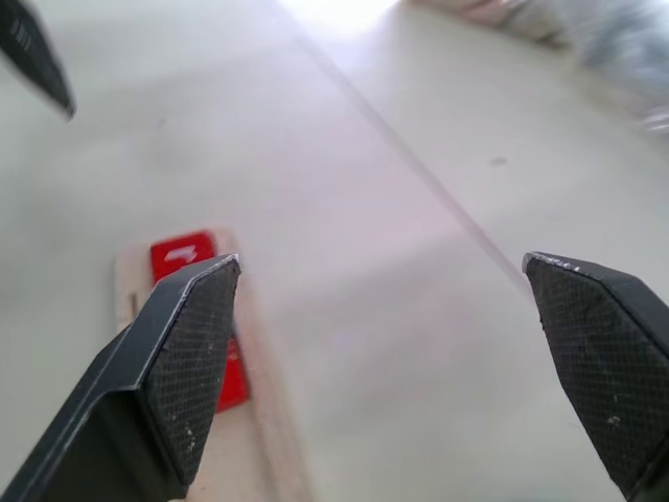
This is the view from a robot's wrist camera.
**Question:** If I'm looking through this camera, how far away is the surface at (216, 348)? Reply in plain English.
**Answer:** The z-distance from the camera to the surface at (216, 348) is 8.3 cm.

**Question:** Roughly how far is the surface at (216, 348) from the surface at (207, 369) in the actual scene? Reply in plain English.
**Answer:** The surface at (207, 369) lies at a distance from the surface at (216, 348) of about 0.7 cm.

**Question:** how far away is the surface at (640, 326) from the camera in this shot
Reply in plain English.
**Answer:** The camera is separated from the surface at (640, 326) by 6.4 cm.

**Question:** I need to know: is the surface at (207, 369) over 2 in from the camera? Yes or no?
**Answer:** Yes

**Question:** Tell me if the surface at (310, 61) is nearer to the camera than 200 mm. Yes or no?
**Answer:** No

